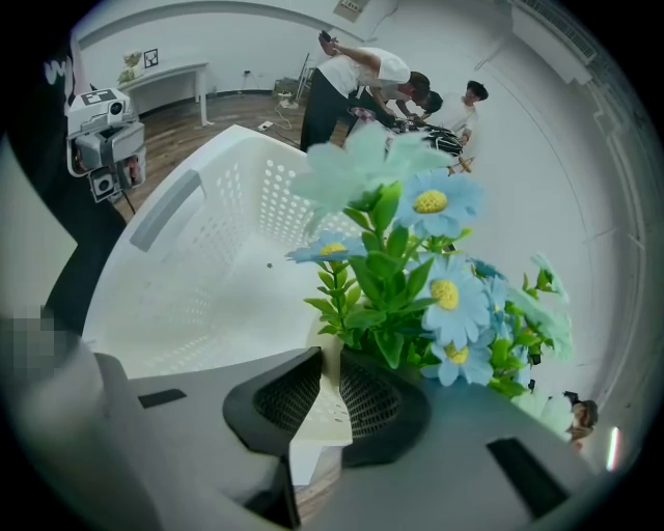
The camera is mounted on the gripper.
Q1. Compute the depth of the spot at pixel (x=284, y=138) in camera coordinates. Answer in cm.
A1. Looks like 154.9 cm.

